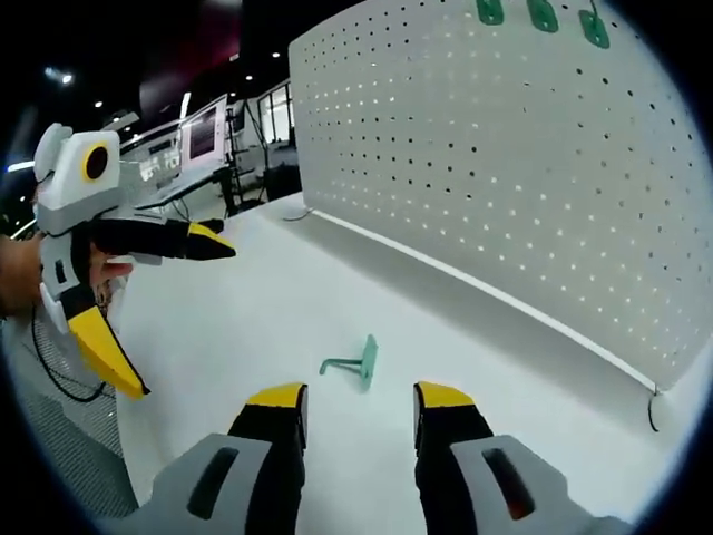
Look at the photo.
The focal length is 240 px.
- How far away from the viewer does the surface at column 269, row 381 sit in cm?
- 17.3 centimeters
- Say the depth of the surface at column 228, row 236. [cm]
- 41.2 centimeters
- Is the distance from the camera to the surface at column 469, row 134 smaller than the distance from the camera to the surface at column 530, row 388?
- no
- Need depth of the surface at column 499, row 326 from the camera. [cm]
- 20.5 centimeters
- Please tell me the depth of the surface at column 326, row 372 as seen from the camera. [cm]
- 18.1 centimeters
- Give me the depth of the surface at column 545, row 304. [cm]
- 19.4 centimeters
